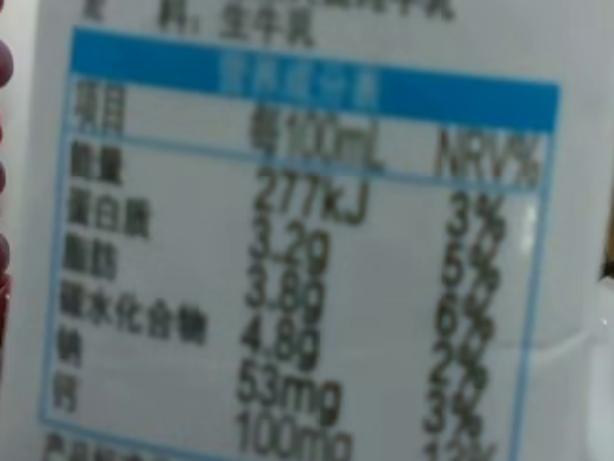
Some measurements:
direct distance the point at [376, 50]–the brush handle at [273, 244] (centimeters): not visible
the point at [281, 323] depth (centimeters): 8.8
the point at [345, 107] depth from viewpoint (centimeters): 8.4
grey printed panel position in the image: [321, 167]
